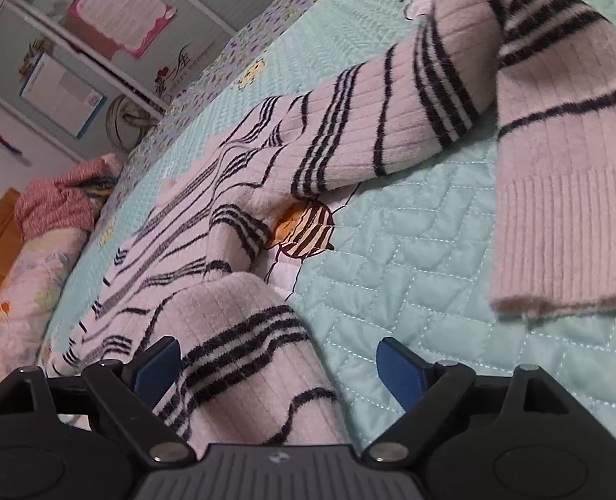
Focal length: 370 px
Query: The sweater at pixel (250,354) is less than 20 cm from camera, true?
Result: yes
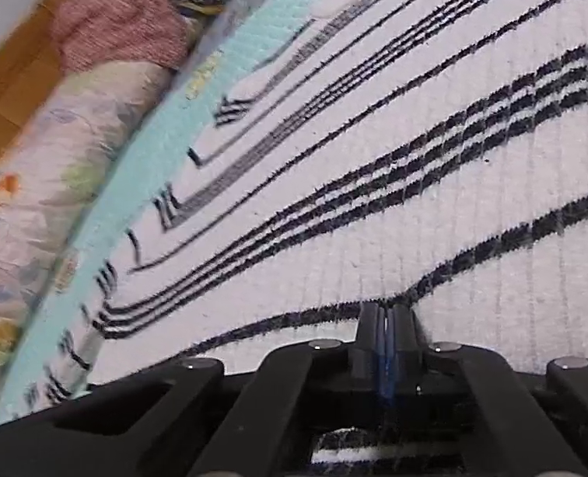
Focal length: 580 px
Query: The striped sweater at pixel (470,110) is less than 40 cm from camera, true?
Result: yes
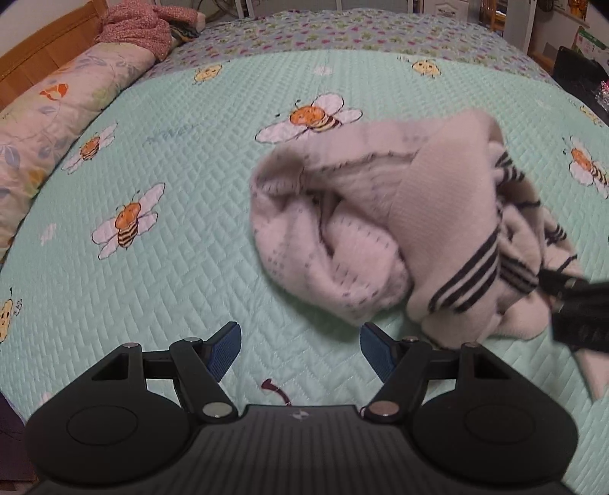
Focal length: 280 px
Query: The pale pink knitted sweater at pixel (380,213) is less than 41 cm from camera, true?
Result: yes
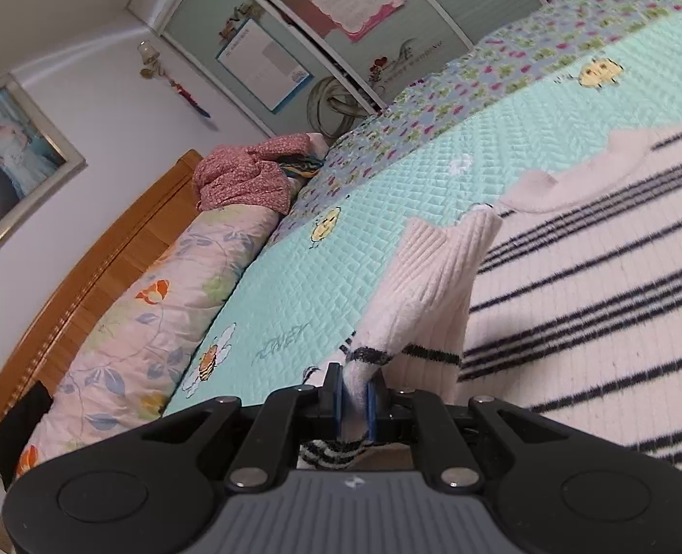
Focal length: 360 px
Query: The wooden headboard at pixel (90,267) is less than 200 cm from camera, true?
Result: yes
